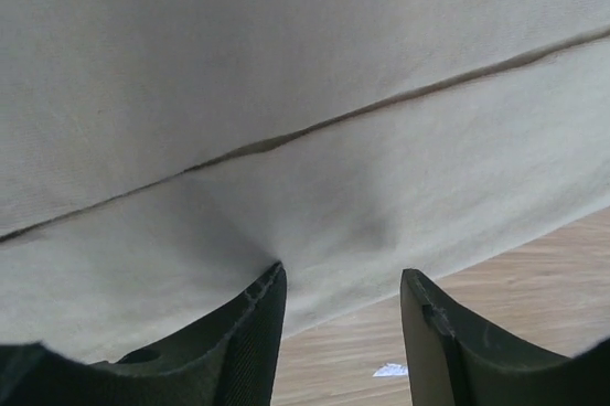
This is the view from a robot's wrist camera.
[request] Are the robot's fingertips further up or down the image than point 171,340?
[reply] up
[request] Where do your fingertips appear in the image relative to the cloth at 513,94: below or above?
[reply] below
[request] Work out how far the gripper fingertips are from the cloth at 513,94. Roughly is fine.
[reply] 8 cm
